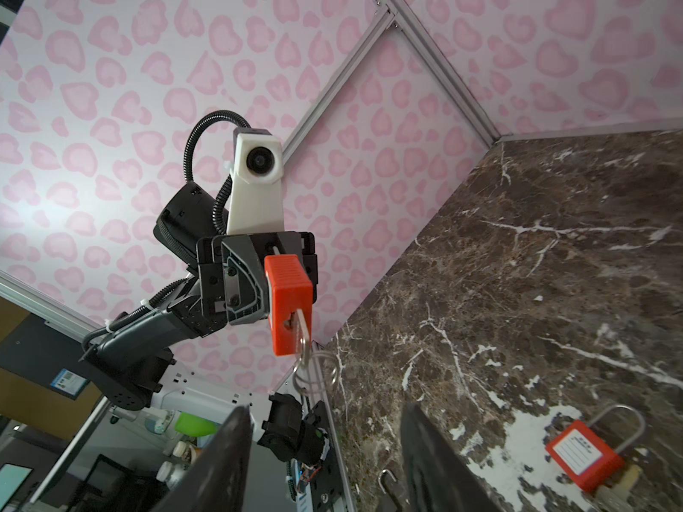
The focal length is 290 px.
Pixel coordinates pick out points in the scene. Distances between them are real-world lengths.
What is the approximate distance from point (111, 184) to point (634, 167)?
0.986 m

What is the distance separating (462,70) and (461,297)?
0.509 metres

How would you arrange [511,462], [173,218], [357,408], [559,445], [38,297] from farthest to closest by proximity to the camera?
[38,297], [357,408], [511,462], [559,445], [173,218]

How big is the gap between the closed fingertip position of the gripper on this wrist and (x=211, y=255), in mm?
179

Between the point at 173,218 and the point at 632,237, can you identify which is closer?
the point at 173,218

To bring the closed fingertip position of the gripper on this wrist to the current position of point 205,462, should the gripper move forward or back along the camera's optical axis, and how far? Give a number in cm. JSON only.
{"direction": "back", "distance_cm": 2.6}

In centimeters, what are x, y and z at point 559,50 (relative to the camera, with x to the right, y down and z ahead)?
(36.1, -32.2, 50.5)

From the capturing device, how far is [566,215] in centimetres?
48.4

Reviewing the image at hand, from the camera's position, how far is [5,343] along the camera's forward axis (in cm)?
68.5

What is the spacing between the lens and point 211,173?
0.688 meters

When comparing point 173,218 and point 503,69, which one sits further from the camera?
point 503,69

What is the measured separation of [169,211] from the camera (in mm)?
272

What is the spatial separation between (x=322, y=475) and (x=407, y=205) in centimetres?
63.5

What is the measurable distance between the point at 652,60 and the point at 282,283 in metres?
0.601

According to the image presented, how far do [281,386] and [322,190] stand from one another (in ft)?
1.819

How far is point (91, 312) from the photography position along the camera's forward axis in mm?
693

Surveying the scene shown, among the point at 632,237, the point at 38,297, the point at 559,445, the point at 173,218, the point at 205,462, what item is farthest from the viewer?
the point at 38,297

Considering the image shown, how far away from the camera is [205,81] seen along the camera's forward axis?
0.633 m

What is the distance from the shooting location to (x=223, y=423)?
0.082 m

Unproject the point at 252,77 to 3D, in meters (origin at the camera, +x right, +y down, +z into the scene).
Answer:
(-0.207, -0.387, 0.652)

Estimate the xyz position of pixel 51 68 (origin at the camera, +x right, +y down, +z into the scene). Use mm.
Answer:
(-604, -366, 557)

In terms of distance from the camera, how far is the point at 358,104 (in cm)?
71.8

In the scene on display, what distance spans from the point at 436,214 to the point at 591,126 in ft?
1.061

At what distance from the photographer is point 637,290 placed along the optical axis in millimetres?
356

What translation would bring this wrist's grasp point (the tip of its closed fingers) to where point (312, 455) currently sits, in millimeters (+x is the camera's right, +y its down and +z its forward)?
(-50, 307, 452)

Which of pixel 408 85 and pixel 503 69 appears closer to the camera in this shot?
pixel 503 69

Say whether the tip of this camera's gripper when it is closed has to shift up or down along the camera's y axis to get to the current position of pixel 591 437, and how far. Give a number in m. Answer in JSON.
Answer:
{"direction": "down", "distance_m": 0.115}
